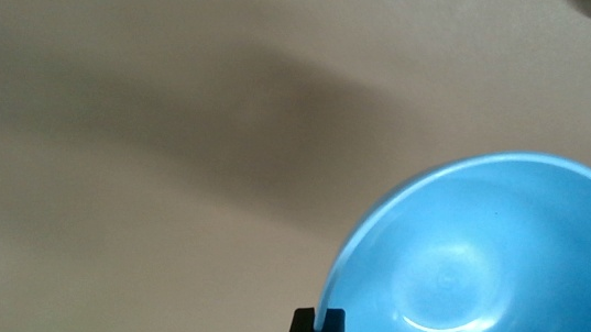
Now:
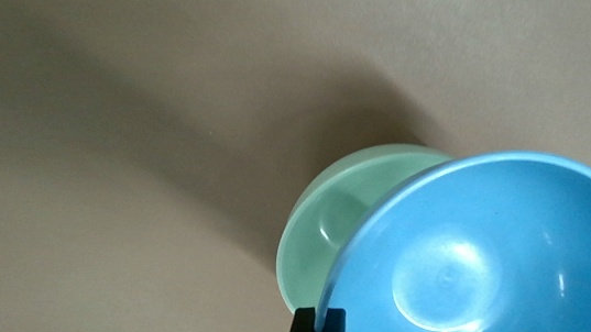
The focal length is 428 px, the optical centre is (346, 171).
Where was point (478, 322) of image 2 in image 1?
moved
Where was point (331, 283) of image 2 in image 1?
moved
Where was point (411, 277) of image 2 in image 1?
moved
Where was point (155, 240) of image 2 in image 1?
hidden
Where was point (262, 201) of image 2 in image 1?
hidden
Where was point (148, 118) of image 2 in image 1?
hidden
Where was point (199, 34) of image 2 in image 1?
hidden
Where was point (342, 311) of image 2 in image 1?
on the gripper
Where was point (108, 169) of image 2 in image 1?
hidden
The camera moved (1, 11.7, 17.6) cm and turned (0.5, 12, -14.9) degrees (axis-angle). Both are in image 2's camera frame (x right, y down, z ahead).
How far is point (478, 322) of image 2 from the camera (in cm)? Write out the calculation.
Same point in image 1: it moved, so can't triangulate
Depth by eye ~ 19.8 cm
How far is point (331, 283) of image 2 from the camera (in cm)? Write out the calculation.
Same point in image 1: it moved, so can't triangulate
Depth by eye ~ 14.1 cm
